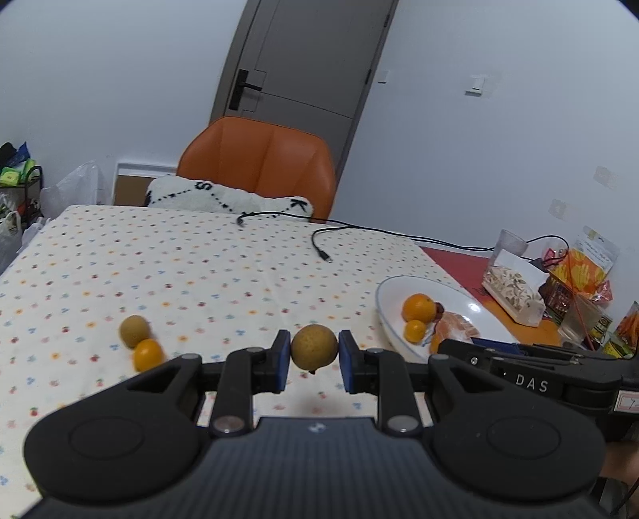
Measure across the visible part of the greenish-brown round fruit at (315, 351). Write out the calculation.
Physical size ≈ 2.2 cm
Endpoints: (302, 328), (324, 366)
Size in the image = sqrt((324 - 302)^2 + (366 - 328)^2) = 44 px
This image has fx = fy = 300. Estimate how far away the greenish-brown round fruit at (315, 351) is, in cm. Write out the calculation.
Distance from the camera = focal length * physical size / size in the image = 300 * 2.2 / 44 = 15.0 cm
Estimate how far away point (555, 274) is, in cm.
63.8
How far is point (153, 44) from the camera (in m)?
1.05
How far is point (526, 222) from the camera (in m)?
0.82
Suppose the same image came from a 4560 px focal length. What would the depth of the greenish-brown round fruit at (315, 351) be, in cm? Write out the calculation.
Distance from the camera = focal length * physical size / size in the image = 4560 * 2.2 / 44 = 228.0 cm
